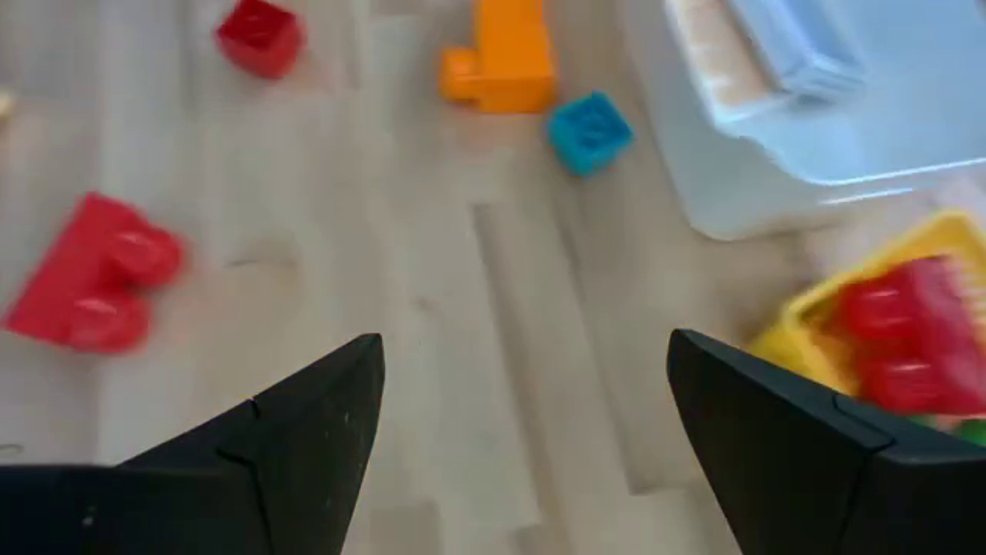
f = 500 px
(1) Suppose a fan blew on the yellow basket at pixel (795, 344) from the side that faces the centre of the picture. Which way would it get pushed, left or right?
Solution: right
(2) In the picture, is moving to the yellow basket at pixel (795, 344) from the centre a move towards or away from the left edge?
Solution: away from
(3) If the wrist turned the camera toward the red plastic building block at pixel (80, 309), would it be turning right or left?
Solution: left
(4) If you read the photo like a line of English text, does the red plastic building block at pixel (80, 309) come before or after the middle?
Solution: before
